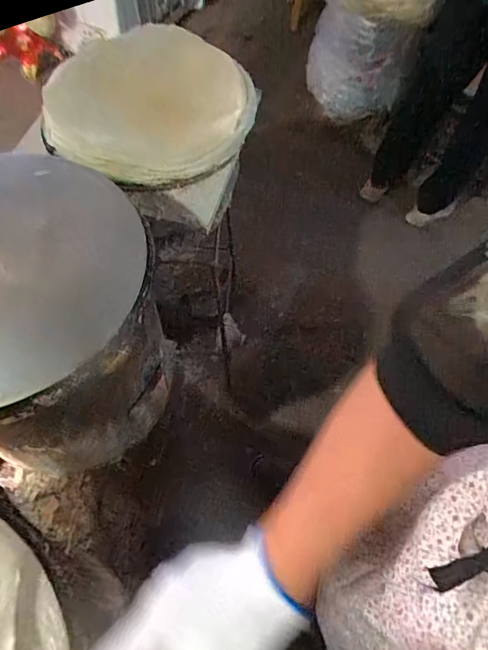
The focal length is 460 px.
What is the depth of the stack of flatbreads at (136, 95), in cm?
85.8
